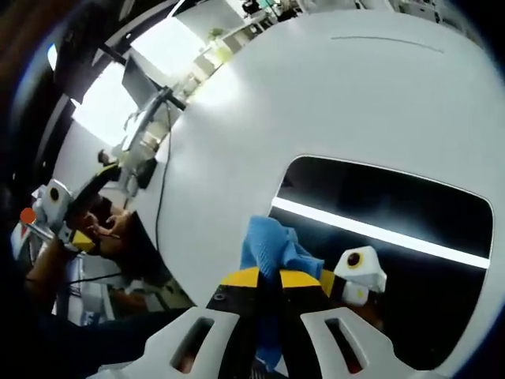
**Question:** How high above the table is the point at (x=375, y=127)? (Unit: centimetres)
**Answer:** 0.0 centimetres

